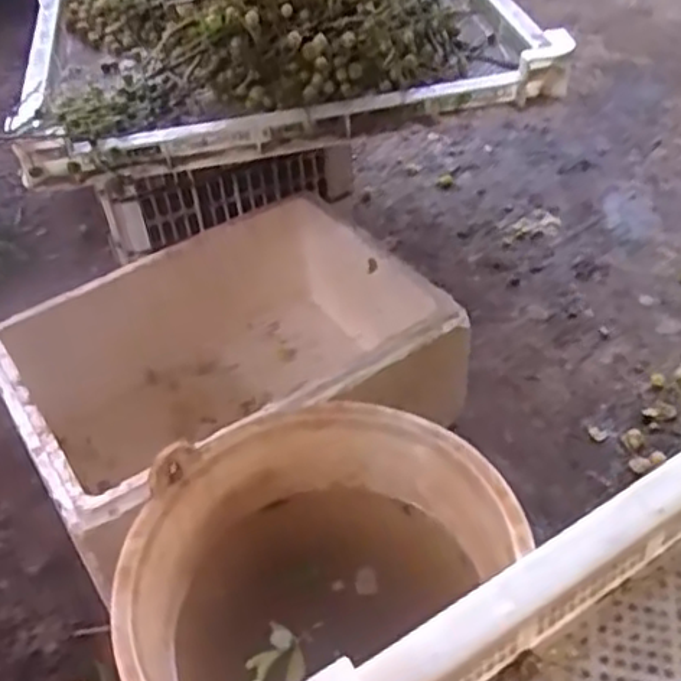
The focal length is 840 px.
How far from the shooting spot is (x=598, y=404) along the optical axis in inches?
39.74

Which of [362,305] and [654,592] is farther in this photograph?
[362,305]

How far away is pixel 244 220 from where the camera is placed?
1046mm

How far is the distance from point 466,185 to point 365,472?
0.71m

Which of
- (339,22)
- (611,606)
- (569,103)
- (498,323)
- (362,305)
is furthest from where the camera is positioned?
(569,103)

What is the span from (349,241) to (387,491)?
1.099 feet

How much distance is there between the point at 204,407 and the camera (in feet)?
3.47

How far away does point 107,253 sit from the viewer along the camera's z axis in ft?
4.46

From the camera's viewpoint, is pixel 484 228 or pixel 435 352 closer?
pixel 435 352

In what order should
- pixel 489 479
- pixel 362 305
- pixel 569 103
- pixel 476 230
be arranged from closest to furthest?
1. pixel 489 479
2. pixel 362 305
3. pixel 476 230
4. pixel 569 103

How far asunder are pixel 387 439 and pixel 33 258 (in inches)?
33.39

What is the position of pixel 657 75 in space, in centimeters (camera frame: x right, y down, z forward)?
(57.7, -48.4, 152.9)

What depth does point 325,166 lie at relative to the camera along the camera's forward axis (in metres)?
1.13

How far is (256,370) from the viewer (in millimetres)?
1096

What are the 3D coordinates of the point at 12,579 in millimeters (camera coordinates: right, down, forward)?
(-353, 256, 899)

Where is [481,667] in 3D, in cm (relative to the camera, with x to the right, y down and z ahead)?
(7.0, 16.2, 43.6)

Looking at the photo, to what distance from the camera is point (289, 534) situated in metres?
0.76

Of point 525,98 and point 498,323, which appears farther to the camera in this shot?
point 498,323

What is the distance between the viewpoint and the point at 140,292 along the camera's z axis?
1013 millimetres

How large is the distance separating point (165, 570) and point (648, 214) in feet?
2.94

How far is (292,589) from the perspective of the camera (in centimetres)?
72.8

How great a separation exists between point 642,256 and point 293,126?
0.58 meters

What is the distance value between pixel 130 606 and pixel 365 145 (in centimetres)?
100.5
